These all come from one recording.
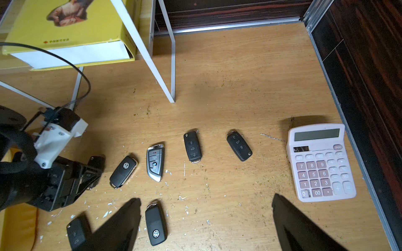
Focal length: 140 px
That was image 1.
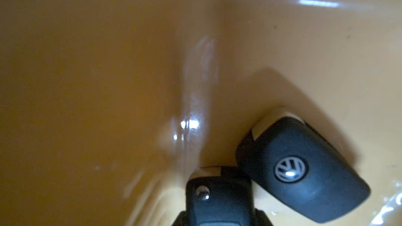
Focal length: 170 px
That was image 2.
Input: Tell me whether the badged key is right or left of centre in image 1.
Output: left
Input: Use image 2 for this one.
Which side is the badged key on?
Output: right
